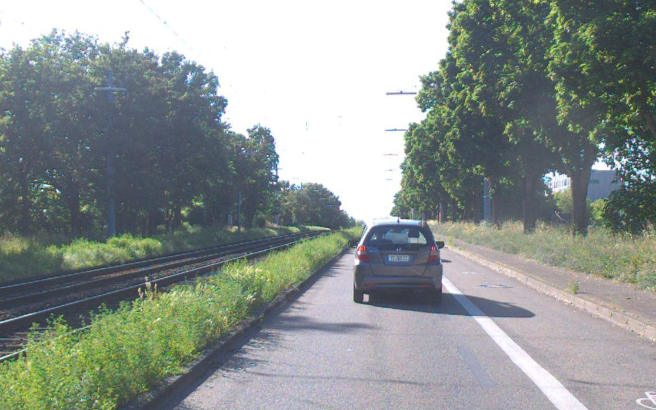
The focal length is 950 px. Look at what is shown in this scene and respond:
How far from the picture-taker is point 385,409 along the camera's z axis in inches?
299

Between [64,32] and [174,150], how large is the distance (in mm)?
11870

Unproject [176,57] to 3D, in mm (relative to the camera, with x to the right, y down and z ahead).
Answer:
(-11385, -10616, 73386)

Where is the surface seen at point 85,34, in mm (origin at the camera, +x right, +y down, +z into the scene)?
(-18216, -12274, 73634)

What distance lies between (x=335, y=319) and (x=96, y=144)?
5579 cm

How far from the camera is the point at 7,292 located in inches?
892

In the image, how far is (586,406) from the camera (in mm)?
7660

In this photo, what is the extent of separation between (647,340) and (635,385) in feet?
12.3

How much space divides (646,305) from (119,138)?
48.5 metres

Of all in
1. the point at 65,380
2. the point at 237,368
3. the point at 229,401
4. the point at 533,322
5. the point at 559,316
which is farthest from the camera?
the point at 559,316

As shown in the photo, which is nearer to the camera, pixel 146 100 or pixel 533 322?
pixel 533 322

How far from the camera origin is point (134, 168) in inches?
2582

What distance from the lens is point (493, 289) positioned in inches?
822

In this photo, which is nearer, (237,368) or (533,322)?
(237,368)

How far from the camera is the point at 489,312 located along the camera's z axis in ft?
51.0

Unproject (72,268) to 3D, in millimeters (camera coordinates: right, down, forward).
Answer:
(-7713, 1841, 29564)

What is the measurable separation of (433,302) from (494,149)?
85.1 ft

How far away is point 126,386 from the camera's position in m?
7.39

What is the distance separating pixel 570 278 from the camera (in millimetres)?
22262

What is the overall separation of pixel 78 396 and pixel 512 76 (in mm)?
27910

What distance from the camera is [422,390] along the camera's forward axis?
27.4ft

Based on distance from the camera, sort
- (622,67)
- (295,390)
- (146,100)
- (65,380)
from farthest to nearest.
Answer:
(146,100) > (622,67) > (295,390) > (65,380)

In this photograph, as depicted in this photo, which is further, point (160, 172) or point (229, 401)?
point (160, 172)
